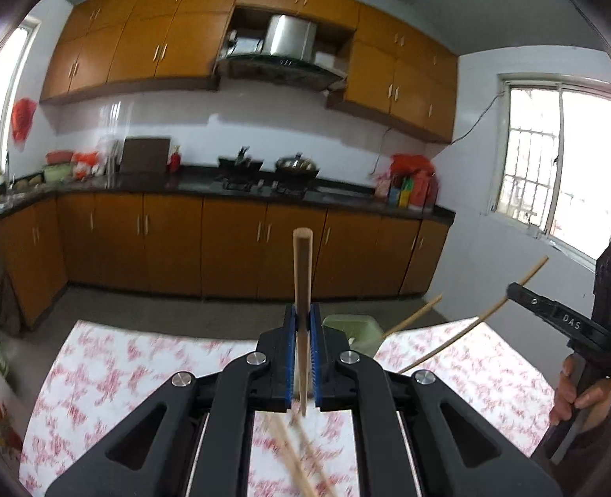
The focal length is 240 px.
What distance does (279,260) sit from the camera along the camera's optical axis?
156.1cm

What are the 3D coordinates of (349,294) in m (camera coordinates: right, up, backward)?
(0.337, -0.356, -1.832)

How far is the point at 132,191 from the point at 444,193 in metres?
2.416

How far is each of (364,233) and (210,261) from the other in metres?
1.040

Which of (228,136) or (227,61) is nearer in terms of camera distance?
(227,61)

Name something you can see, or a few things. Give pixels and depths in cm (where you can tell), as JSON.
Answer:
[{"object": "green container", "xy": [353, 329], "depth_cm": 38.8}, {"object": "chopstick", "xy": [303, 277]}]

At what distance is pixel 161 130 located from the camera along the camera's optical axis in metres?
1.496

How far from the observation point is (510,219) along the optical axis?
4.272ft

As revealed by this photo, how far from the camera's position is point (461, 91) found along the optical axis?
154.7 cm

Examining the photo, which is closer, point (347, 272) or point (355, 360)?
point (355, 360)

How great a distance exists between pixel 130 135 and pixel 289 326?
2.142 metres

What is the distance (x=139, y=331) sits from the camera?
1.114m

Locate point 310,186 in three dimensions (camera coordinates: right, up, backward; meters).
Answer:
(0.039, 0.505, -1.925)

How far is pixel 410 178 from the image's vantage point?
1967 mm

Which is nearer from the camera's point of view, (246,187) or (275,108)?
(246,187)

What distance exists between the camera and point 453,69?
1502 millimetres

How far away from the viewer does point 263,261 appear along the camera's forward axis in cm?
153.4

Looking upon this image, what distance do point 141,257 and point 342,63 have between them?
199.9 cm
